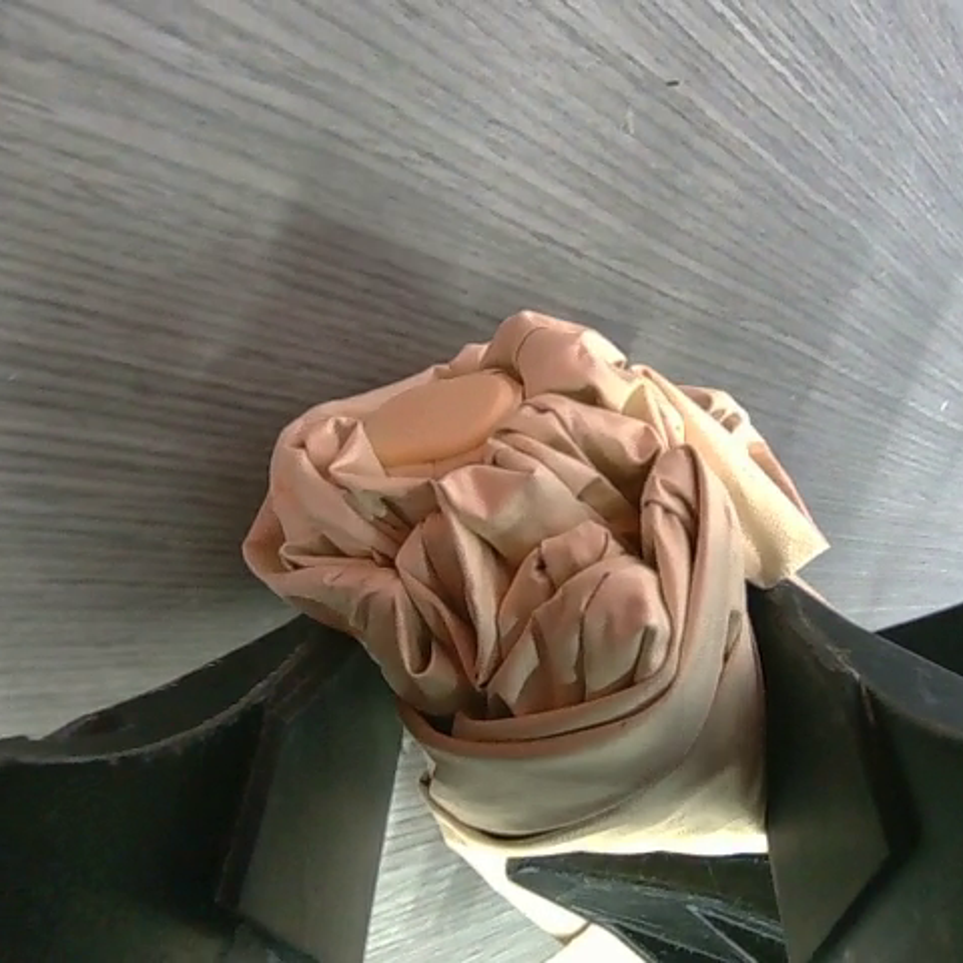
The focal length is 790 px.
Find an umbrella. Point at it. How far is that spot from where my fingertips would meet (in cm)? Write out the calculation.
Where the fingertips would meet: at (571, 582), depth ≈ 14.9 cm
Umbrella: at (528, 522), depth ≈ 10.2 cm
Ahead = object depth − fingertip depth = 10.2 − 14.9 = -4.7 cm
Right of the fingertips ≈ -0.5 cm
Down from the fingertips ≈ -1.3 cm
Total distance = √(ahead² + right² + down²) = √((-4.7)² + (-0.5)² + (-1.3)²) = 4.9 cm
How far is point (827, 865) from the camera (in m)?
0.09
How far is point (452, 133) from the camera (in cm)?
12.6
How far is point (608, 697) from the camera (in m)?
0.10
